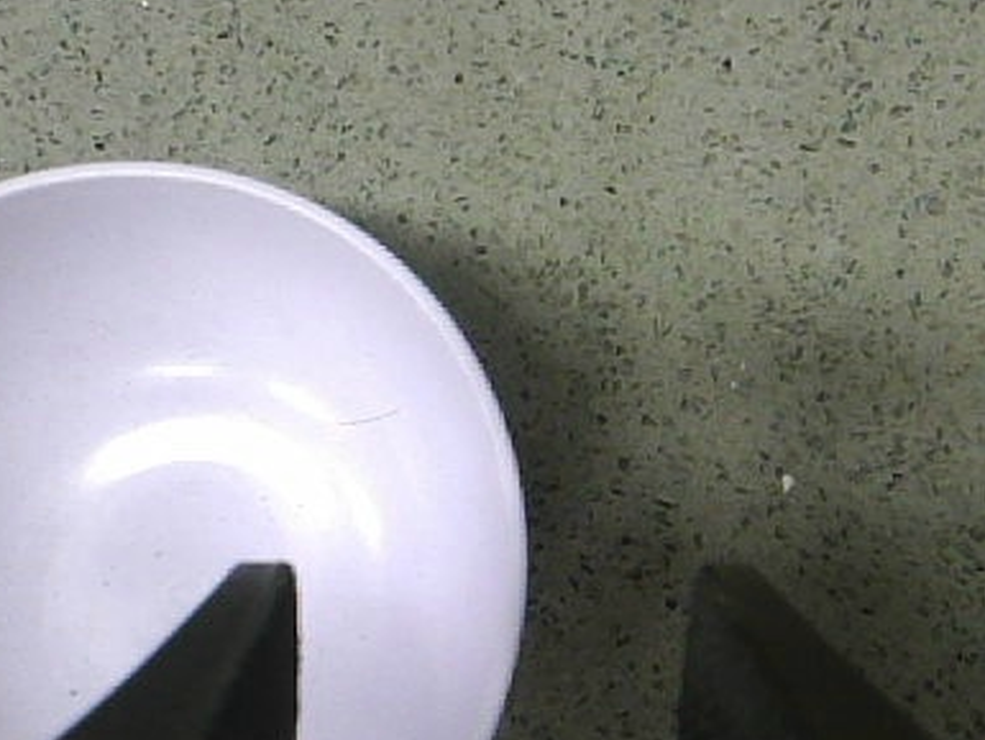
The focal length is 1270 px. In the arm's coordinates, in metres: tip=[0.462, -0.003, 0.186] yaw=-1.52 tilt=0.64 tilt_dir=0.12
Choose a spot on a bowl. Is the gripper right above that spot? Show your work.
Bowl: at (103, 382)
Spot straight below the gripper: (515, 672)
Gap right in the picture: about -0.080 m
Gap up in the picture: about 0.054 m
Picture right, in the arm's axes = (cos(yaw), sin(yaw)) = (cos(-1.52), sin(-1.52)) = (0.051, -0.999)
Picture up, in the arm's axes = (-sin(yaw), cos(yaw)) = (0.999, 0.051)
Move = gap right * picture right + gap up * picture up = -0.080 * (0.051, -0.999) + 0.054 * (0.999, 0.051) = (0.050, 0.083) m
Goal = tip + move = (0.462, -0.003) + (0.050, 0.083) = (0.512, 0.080) m
Distance to move = sqrt(0.050^2 + 0.083^2) = 0.097 m
Lined up (within 0.02 m)? 0.097 >= 0.02, so no
